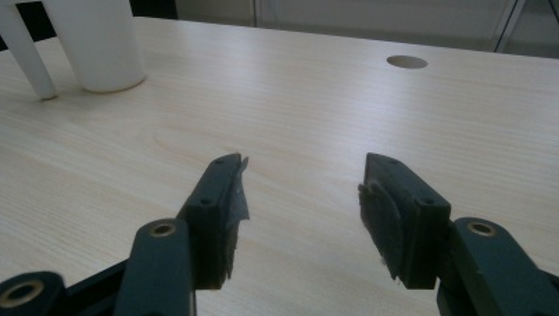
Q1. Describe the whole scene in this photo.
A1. A dark two-fingered gripper reaches in from the bottom of the view, with its jaws open over a pale, wood-grained tabletop. A white object that looks like a mug or cup is partly visible at the top left, and a round hole or dark disc is toward the top right. Grey panels stand behind the table.

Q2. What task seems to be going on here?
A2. Unclear; perhaps reaching for the white object

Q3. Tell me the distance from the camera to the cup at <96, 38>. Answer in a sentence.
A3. The distance from the camera to the cup at <96, 38> is 28.1 cm.

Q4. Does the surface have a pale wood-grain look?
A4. Yes, the surface is a light colour with visible wood-like grain.

